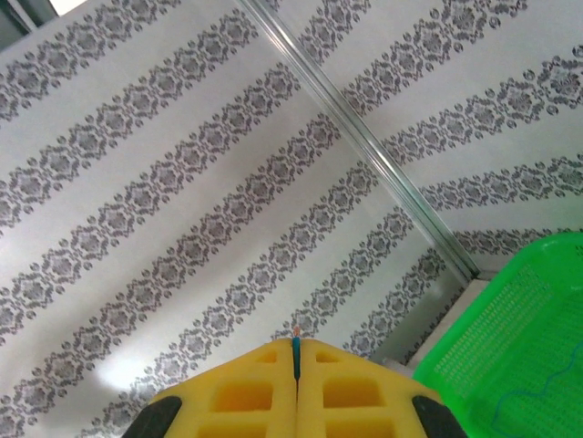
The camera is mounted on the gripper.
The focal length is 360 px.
The distance from the camera to pixel (411, 24) is 0.52 m.
The depth of pixel (16, 243) is 0.60 m.
The distance from the camera to pixel (424, 311) is 0.84 m.
Pixel (172, 235) is more remote from the camera than pixel (452, 387) by 0.11 m.
Pixel (226, 395) lies at roughly 0.07 m from the camera.
distance from pixel (452, 387) to pixel (226, 395) is roughly 0.61 m
The distance from the camera to pixel (359, 344) is 0.79 m.
